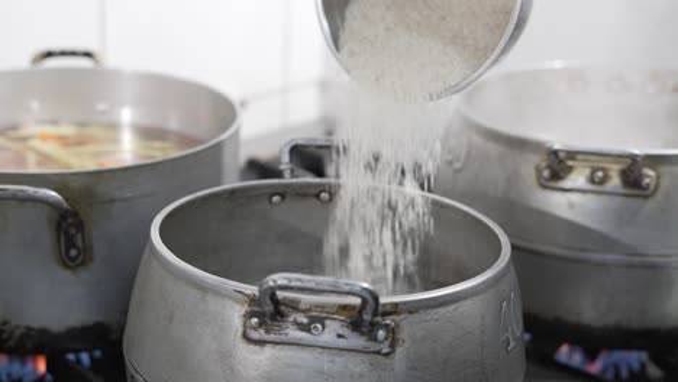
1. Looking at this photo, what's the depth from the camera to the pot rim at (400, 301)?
The depth is 138.2 centimetres.
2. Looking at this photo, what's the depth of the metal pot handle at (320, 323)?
The depth is 138.7 centimetres.
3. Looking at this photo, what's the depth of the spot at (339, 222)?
The depth is 174.5 centimetres.
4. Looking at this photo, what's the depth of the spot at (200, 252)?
The depth is 168.6 centimetres.
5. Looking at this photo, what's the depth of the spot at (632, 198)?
The depth is 175.1 centimetres.
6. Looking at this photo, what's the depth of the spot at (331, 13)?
The depth is 180.6 centimetres.
